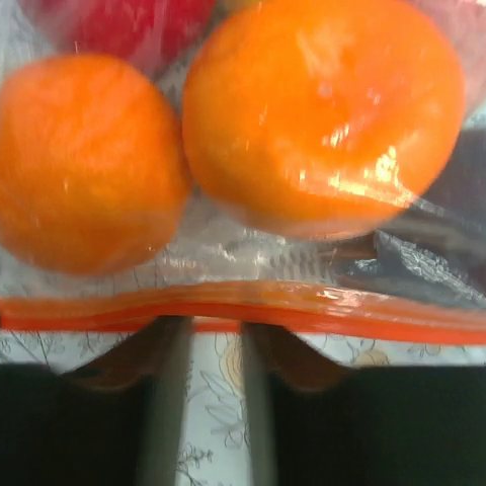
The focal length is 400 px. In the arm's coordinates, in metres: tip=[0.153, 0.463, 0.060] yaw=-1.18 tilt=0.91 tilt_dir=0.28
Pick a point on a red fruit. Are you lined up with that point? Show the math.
Red fruit: pixel (145, 32)
Spot straight below the gripper: (215, 298)
Gap right in the picture ≈ -0.026 m
Gap up in the picture ≈ 0.096 m
Picture right, in the arm's axes = (cos(yaw), sin(yaw)) = (cos(-1.18), sin(-1.18)) = (0.381, -0.925)
Picture up, in the arm's axes = (-sin(yaw), cos(yaw)) = (0.925, 0.381)
Move = gap right × picture right + gap up × picture up = -0.026 × (0.381, -0.925) + 0.096 × (0.925, 0.381) = (0.079, 0.061) m
New position = tip + move = (0.153, 0.463) + (0.079, 0.061) = (0.232, 0.524) m
Length of the move = √(0.079² + 0.061²) = 0.100 m
Lined up (within 0.02 m)? 0.100 ≥ 0.02, so no
